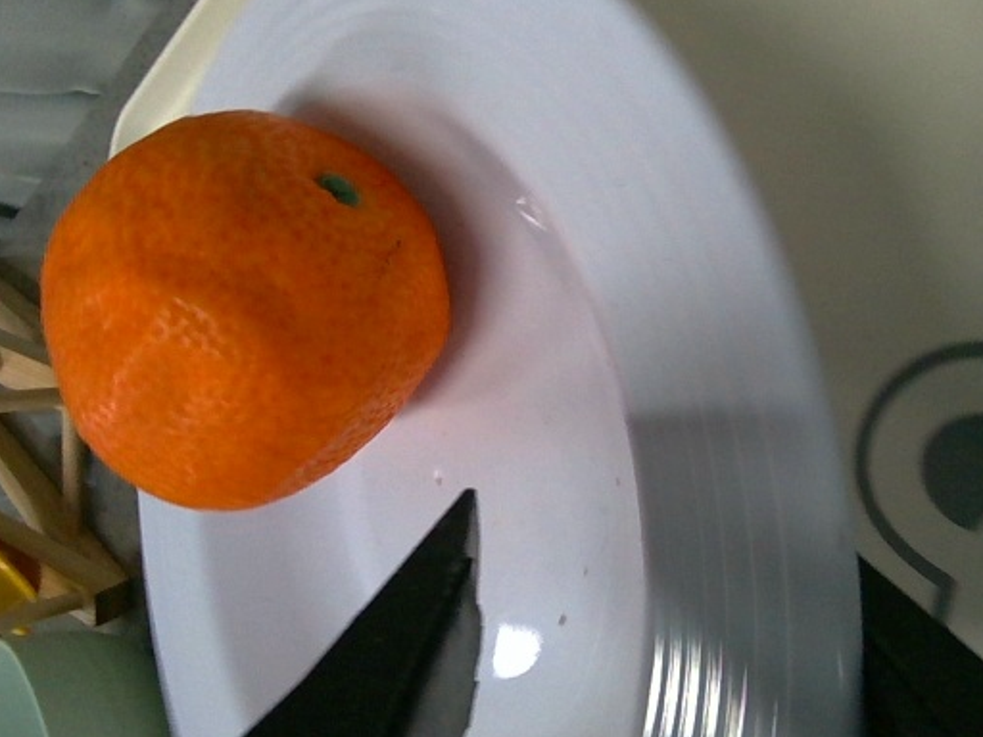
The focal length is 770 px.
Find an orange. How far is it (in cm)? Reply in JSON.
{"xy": [244, 286], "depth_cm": 12.6}
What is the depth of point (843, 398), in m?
0.11
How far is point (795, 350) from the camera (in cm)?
8.2
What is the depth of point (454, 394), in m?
0.17
